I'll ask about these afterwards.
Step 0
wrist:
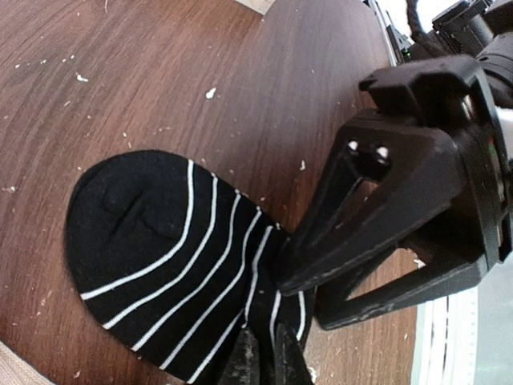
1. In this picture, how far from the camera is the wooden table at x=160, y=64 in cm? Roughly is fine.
The distance between the lens and the wooden table at x=160, y=64 is 12 cm.
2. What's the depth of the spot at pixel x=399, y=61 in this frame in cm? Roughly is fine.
The camera sees the spot at pixel x=399, y=61 at a depth of 29 cm.
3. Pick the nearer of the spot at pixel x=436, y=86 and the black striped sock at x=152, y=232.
Weighing the spot at pixel x=436, y=86 against the black striped sock at x=152, y=232 for camera distance, the nearer is the spot at pixel x=436, y=86.
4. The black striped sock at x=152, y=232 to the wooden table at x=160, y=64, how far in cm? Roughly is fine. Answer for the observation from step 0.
A string stretched from the black striped sock at x=152, y=232 to the wooden table at x=160, y=64 would measure 9 cm.
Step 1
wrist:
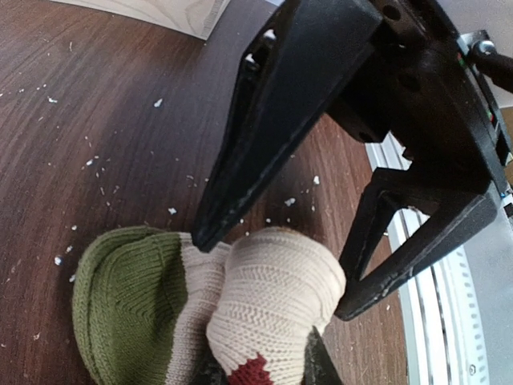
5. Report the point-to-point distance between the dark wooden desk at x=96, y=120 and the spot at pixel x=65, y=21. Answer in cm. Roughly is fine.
A string stretched from the dark wooden desk at x=96, y=120 to the spot at pixel x=65, y=21 would measure 11 cm.
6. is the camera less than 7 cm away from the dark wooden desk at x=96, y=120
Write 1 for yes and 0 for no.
0
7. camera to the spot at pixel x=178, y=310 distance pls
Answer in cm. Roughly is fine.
The camera is separated from the spot at pixel x=178, y=310 by 9 cm.
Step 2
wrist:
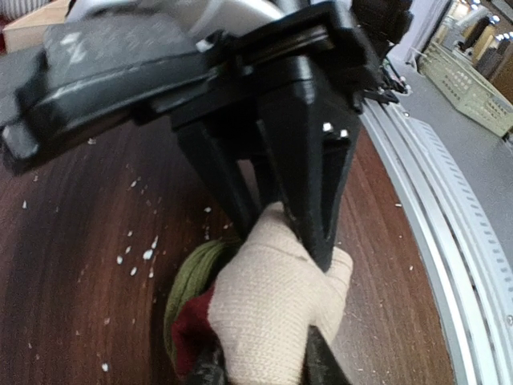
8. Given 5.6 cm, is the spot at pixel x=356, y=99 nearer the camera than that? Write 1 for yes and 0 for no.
0
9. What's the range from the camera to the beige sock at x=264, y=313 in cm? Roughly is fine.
The beige sock at x=264, y=313 appears at a camera distance of 7 cm.
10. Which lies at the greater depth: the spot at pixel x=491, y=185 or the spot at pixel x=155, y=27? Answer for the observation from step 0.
Of the spot at pixel x=491, y=185 and the spot at pixel x=155, y=27, the one farther from the camera is the spot at pixel x=155, y=27.
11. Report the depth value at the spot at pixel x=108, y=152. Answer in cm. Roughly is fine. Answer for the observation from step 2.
Relative to the camera, the spot at pixel x=108, y=152 sits at a depth of 16 cm.
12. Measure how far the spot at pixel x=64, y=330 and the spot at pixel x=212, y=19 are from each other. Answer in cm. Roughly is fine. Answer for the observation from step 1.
The distance of the spot at pixel x=64, y=330 from the spot at pixel x=212, y=19 is about 23 cm.
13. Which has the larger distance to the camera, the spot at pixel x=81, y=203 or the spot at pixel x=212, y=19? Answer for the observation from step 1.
Between the spot at pixel x=212, y=19 and the spot at pixel x=81, y=203, the one that lies farther from the camera is the spot at pixel x=212, y=19.
